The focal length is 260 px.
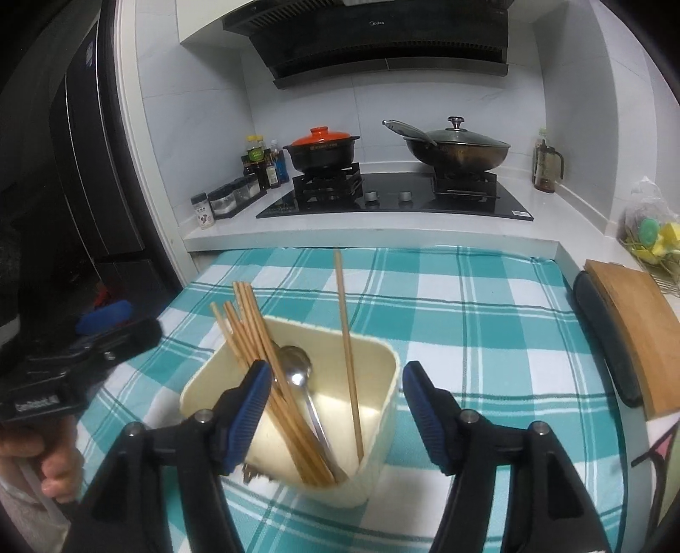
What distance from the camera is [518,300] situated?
1.199ft

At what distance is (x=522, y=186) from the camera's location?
2.292 ft

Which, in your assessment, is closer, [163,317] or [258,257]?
[163,317]

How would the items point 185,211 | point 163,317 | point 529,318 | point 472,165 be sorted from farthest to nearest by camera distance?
point 185,211
point 472,165
point 163,317
point 529,318

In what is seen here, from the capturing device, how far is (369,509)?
0.612 feet

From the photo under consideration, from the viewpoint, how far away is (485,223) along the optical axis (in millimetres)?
485

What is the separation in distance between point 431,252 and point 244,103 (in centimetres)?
102.2

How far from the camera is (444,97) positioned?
2.303 ft

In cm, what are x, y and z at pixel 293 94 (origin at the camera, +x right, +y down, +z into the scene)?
(-17.8, -83.4, 84.4)

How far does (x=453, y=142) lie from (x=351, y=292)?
17.56 inches

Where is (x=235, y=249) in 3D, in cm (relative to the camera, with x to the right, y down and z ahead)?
(-28.0, -12.4, 68.3)

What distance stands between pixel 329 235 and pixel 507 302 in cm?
39.2

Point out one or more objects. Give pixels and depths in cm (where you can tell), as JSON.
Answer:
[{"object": "checked cloth", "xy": [488, 323], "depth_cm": 34.4}, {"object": "glossy metal spoon", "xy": [297, 366], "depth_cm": 25.2}, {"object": "cream holder", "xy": [382, 409]}, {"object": "matt cream plastic bin", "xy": [382, 383], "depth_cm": 23.1}, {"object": "lone chopstick", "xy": [346, 336], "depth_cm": 21.5}]

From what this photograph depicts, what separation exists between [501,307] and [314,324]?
308mm

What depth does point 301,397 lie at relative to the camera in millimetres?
288

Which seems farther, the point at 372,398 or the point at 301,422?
the point at 372,398

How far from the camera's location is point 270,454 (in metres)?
0.249

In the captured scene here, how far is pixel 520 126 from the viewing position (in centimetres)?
65.1
